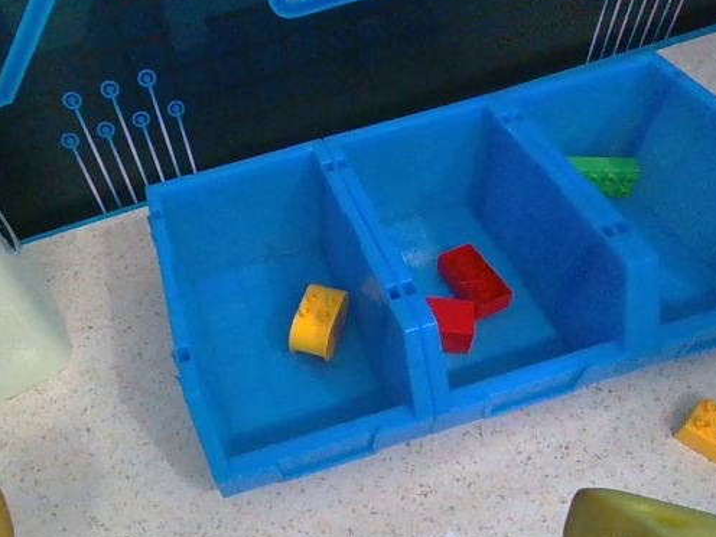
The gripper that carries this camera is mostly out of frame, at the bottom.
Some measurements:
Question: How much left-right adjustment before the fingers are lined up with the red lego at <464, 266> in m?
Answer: right: 0.155 meters

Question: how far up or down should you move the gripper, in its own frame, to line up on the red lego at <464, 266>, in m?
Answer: down: 0.113 meters

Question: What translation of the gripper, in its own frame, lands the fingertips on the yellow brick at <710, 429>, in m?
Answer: right: 0.293 meters, down: 0.172 meters, forward: 0.241 meters

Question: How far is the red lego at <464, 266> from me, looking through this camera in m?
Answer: 0.487 meters

